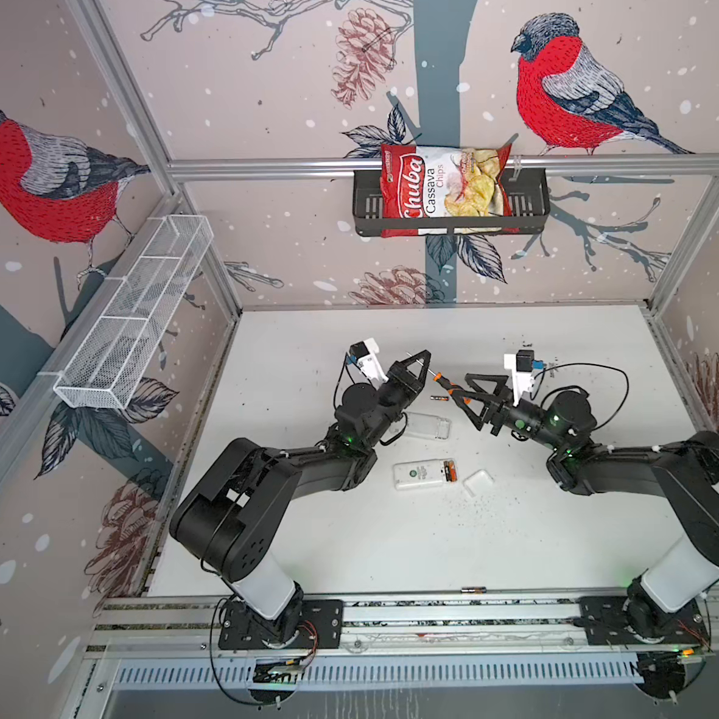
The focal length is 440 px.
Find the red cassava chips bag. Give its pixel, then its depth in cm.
(416, 182), 88.3 cm
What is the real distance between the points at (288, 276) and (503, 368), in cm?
71.8
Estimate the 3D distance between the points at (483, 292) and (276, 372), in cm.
59.7
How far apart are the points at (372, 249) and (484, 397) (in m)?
0.576
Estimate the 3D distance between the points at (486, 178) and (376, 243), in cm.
37.0
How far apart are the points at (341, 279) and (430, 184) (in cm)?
43.2
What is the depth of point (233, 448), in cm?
50.9
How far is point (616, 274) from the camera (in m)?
1.213
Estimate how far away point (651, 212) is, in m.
1.065
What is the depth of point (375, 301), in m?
1.271
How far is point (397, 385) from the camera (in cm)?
77.3
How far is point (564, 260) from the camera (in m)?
1.184
